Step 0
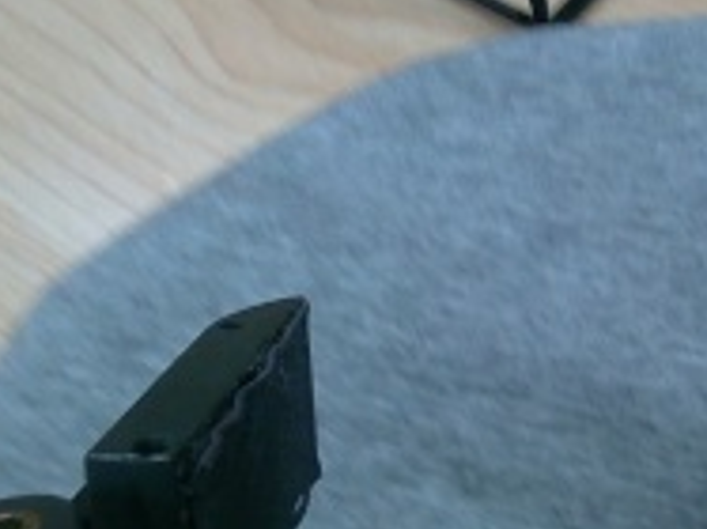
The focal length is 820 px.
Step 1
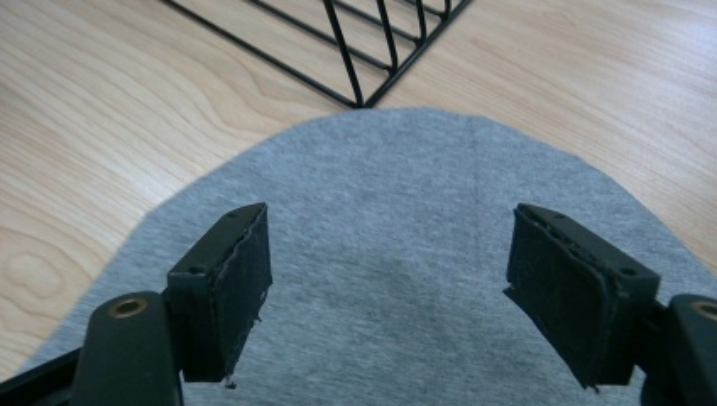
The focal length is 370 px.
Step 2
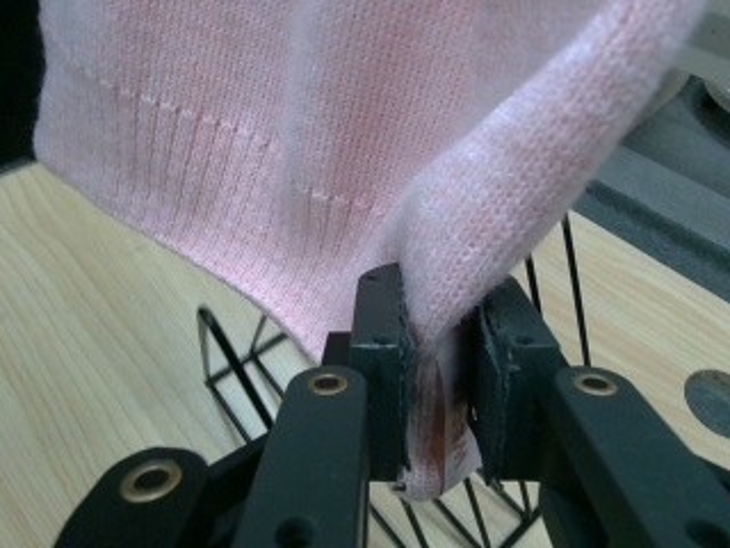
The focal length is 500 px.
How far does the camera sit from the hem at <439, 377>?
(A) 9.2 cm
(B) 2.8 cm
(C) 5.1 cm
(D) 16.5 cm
(A) 9.2 cm
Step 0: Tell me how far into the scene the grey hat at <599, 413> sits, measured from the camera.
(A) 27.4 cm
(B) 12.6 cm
(B) 12.6 cm
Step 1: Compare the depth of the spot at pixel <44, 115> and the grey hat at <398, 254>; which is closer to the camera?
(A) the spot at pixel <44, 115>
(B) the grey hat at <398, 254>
(B) the grey hat at <398, 254>
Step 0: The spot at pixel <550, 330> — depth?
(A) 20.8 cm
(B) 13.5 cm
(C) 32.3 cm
(B) 13.5 cm
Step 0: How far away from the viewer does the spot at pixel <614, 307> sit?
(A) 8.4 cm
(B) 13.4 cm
(B) 13.4 cm
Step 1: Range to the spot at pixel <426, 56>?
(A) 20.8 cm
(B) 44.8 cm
(A) 20.8 cm
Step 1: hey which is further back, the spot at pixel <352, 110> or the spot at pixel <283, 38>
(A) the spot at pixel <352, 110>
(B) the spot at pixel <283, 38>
(B) the spot at pixel <283, 38>
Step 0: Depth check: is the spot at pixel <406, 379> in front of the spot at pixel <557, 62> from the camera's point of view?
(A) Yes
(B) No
(A) Yes
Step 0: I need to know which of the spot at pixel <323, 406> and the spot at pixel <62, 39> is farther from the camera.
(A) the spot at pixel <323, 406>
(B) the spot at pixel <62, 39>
(B) the spot at pixel <62, 39>
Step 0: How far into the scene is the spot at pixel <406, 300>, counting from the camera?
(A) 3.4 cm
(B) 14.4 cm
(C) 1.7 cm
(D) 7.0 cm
(B) 14.4 cm
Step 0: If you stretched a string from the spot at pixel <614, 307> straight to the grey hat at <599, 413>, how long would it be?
1.9 cm
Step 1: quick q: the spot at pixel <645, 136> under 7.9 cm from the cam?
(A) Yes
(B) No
(B) No
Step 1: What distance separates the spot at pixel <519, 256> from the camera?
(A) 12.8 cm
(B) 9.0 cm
(B) 9.0 cm
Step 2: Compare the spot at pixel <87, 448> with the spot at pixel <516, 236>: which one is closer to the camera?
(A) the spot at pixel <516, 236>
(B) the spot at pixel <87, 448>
(A) the spot at pixel <516, 236>
